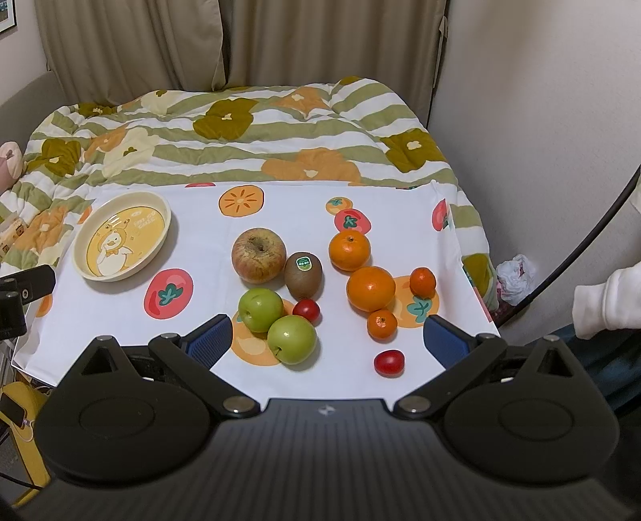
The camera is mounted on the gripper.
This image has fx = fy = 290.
Guess how far the wall @ <540, 120> is from the lens. I need it in inches. Format: JSON
Answer: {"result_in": 25.7}
Guess how far the white fruit-print cloth @ <200, 240> is from the lens. I need it in inches. Format: JSON
Answer: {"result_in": 17.7}
Guess how far the red apple @ <258, 261> is from the lens. I need it in inches. Format: JSON
Answer: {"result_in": 14.2}
Guess how far the kiwi @ <303, 275> is from the lens. I need it in inches. Format: JSON
Answer: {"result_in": 14.8}
Guess how far the spot at pixel <354, 219> is from the lens. I need it in inches. Format: JSON
Answer: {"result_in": 19.5}
